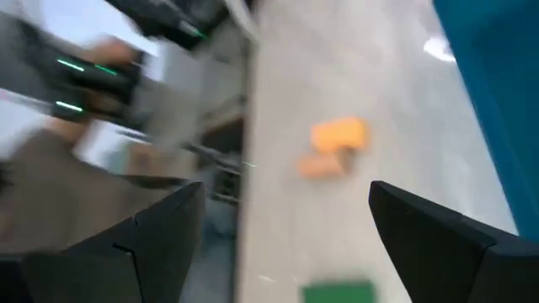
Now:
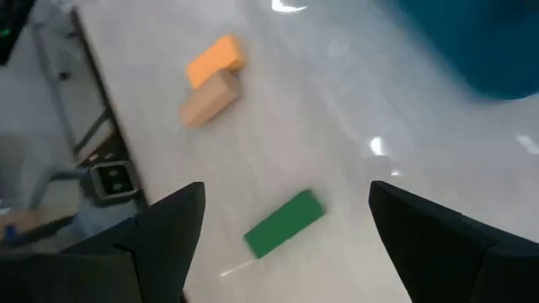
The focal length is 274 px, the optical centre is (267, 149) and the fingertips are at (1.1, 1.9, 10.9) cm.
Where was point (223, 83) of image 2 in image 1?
[336, 158]
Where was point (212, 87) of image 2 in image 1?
[328, 158]
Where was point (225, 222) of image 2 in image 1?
[293, 269]
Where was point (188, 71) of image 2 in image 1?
[314, 133]
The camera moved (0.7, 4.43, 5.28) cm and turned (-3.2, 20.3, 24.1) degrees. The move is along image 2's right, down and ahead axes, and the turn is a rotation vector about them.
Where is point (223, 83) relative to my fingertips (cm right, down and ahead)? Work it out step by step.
In image 1: (336, 158)
Lens distortion: small
Without the rotation = (336, 158) rotated by (3.2, -20.3, -24.1) degrees = (235, 135)
Shift in y = 135 − 83 = 52 px
Pixels from centre = 135 − 149 = -14 px
Depth = (focal length × move down − pixels from centre × move ahead) ÷ shift = (274 × 4.43 − (-14) × 5.28) ÷ 52 = (1213.82 − (-73.92)) ÷ 52 = 1287.74 ÷ 52 = 24.8 cm
Right of the camera = (x − centre x) × depth ÷ focal length = (223 − 267) × 24.8 ÷ 274 = -4.0 cm
Down from the camera = (y − centre y) × depth ÷ focal length = (83 − 149) × 24.8 ÷ 274 = -6.0 cm
Offset = (right, down, depth) − fingertips = (-4.0, -6.0, 24.8) − (1.1, 1.9, 10.9) = (-5.1, -7.9, 13.9) cm
Between the fingers? no
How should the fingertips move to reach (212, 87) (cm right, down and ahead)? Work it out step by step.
In image 1: (328, 158)
Lens distortion: small
Without the rotation = (328, 158) rotated by (3.2, -20.3, -24.1) degrees = (228, 138)
Shift in y = 138 − 87 = 51 px
Pixels from centre = 138 − 149 = -11 px
Depth = (focal length × move down − pixels from centre × move ahead) ÷ shift = (274 × 4.43 − (-11) × 5.28) ÷ 51 = (1213.82 − (-58.08)) ÷ 51 = 1271.9 ÷ 51 = 24.9 cm
Right of the camera = (x − centre x) × depth ÷ focal length = (212 − 267) × 24.9 ÷ 274 = -5.0 cm
Down from the camera = (y − centre y) × depth ÷ focal length = (87 − 149) × 24.9 ÷ 274 = -5.6 cm
Offset = (right, down, depth) − fingertips = (-5.0, -5.6, 24.9) − (1.1, 1.9, 10.9) = (-6.1, -7.5, 14.0) cm
Between the fingers? no
